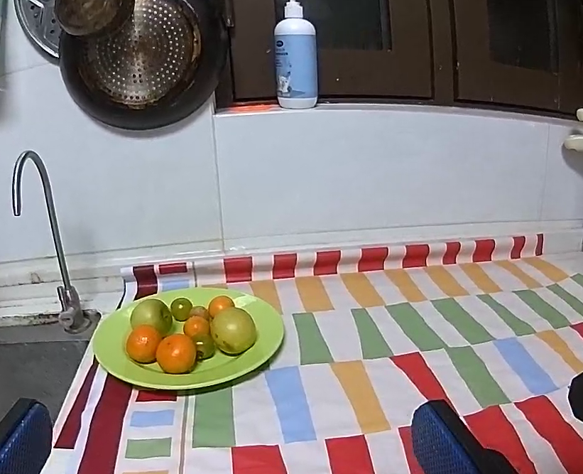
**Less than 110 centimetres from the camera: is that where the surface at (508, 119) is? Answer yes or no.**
yes

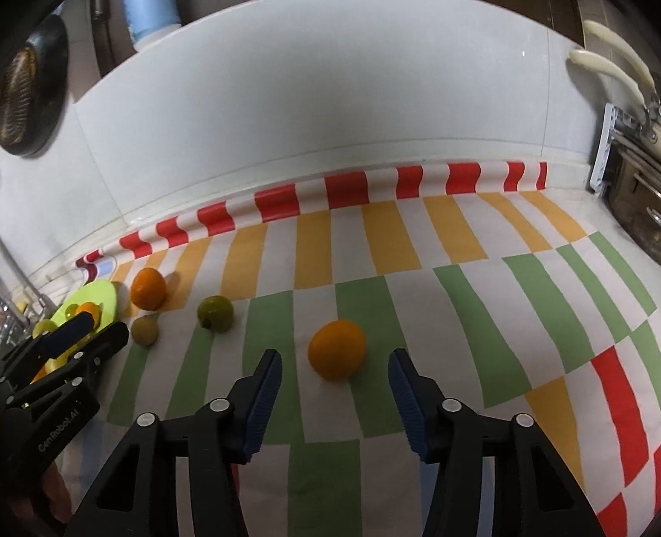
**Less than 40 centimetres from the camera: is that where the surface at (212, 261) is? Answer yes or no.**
yes

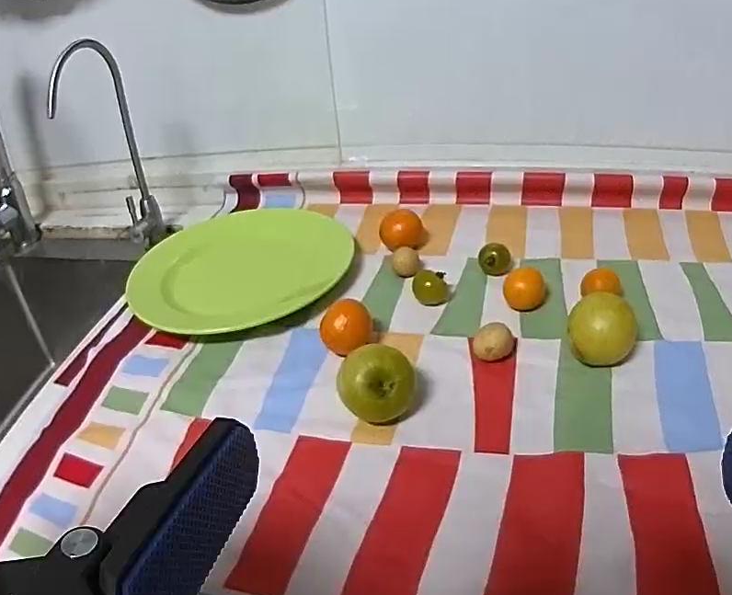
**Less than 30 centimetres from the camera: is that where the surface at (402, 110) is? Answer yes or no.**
no

